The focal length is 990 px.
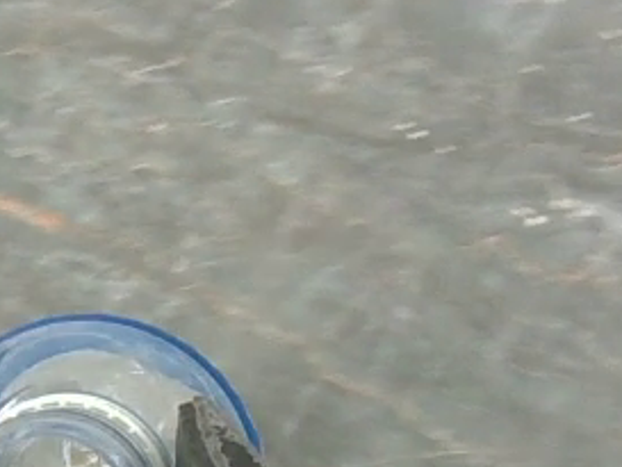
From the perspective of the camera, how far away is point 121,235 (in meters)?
0.419

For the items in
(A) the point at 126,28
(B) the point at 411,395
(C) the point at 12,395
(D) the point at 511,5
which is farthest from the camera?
(A) the point at 126,28

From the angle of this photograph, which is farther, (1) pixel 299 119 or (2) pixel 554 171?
(1) pixel 299 119

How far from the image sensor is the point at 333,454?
1.084ft

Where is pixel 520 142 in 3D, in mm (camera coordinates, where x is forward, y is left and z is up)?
(374, -70, 31)

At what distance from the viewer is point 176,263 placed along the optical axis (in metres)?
0.399

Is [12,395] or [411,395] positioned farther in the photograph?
[411,395]

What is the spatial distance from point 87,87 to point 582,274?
255mm

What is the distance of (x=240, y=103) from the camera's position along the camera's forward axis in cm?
43.6

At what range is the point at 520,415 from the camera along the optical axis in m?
0.318

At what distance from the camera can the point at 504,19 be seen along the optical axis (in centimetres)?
40.8

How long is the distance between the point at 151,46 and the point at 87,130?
5.2cm

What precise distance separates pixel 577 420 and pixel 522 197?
3.29 inches

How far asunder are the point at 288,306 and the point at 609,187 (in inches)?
4.42

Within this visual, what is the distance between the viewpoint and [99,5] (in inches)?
20.26

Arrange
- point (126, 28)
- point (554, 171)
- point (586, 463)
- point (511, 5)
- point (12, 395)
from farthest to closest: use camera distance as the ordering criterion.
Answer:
point (126, 28) > point (511, 5) > point (554, 171) > point (586, 463) > point (12, 395)

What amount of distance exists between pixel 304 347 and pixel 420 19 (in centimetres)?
15.0

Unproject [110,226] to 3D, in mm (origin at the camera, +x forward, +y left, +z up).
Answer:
(425, 88, 3)

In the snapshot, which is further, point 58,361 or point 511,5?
point 511,5

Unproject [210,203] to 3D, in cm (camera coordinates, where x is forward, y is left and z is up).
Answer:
(41.0, 4.2, 1.2)

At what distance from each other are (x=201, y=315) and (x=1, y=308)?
103mm

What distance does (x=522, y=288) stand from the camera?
341 millimetres

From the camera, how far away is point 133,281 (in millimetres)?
402
